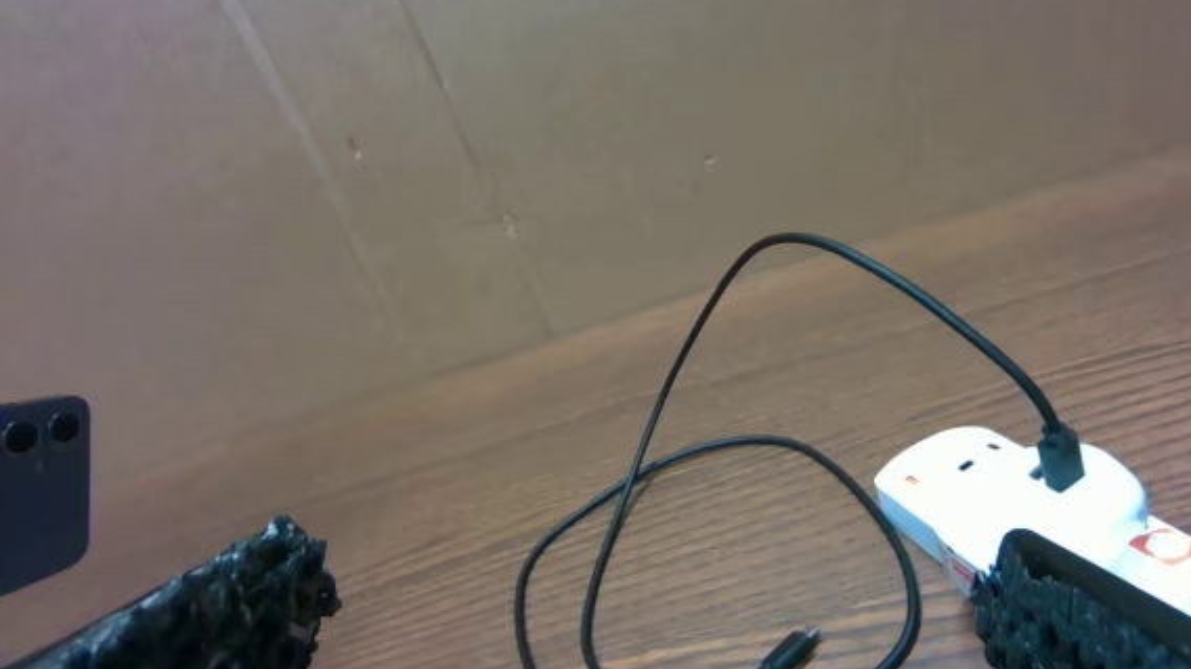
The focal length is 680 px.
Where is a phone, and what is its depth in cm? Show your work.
Position in the image: (45, 422)
Edge pixels: (45, 399), (45, 577)
Apparent size = 577 - 399 = 178 px
True size ~ 7.3 cm
Depth = focal length * true size / apparent size = 680 * 7.3 / 178 = 27.9 cm
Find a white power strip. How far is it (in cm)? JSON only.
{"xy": [961, 489], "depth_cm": 28.9}
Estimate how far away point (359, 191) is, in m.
0.610
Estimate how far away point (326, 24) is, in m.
0.555
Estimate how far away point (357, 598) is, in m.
0.412
